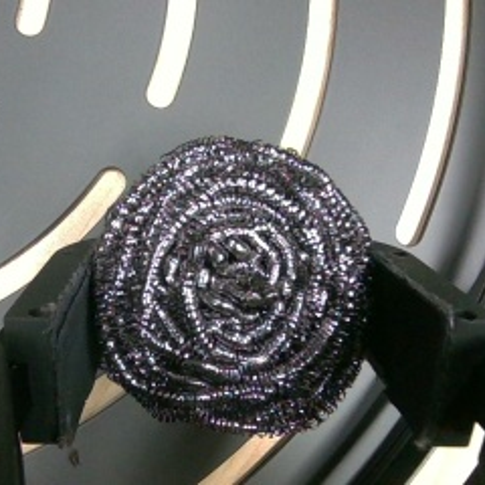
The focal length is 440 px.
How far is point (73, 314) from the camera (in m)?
0.075
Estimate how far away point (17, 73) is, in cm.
12.1
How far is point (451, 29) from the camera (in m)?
0.128
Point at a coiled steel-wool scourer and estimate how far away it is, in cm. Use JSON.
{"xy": [233, 251], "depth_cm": 7.1}
